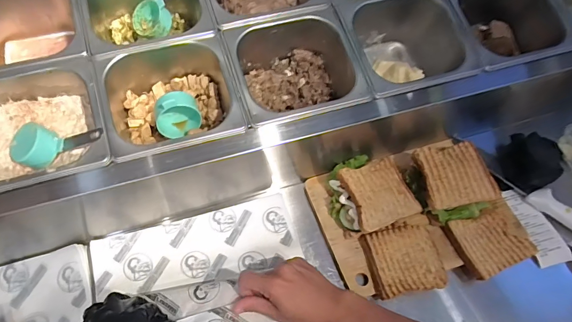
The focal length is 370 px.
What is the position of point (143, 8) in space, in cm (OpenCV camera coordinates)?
(-23.2, -24.6, 59.4)

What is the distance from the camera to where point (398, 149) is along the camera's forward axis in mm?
669

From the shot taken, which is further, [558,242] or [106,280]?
[558,242]

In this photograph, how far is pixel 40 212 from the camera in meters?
0.54

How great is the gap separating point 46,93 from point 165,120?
17.1 cm

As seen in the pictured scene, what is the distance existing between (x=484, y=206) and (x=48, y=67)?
66.9 cm

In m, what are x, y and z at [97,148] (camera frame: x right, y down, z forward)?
(-0.230, -0.015, 0.429)

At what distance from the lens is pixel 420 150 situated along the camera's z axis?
593mm

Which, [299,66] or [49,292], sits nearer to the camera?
[49,292]

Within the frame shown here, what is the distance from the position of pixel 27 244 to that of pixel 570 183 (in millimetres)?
886

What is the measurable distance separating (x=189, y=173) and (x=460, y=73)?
0.43 metres

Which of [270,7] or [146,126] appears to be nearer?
[146,126]

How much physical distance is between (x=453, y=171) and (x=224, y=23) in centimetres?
40.2

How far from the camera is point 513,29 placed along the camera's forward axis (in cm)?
69.0

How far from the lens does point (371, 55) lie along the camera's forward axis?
680 mm

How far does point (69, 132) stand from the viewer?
0.49m

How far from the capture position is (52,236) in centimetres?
51.8

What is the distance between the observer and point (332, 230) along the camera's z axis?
0.57m

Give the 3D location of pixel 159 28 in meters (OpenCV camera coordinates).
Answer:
(-0.197, -0.205, 0.571)

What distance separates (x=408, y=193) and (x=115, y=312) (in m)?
0.43

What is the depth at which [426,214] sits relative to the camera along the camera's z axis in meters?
0.59
